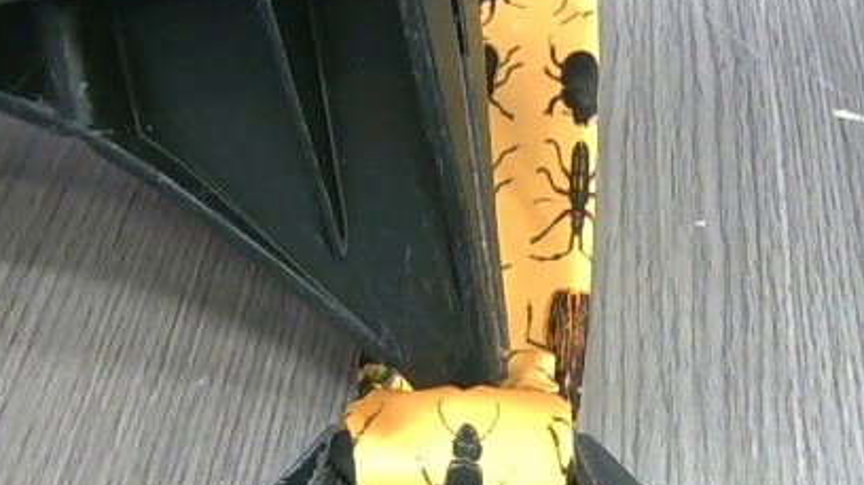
Lining my fingers up with the yellow fabric located at <486, 445> takes a sideways move of 0.3 cm to the right.
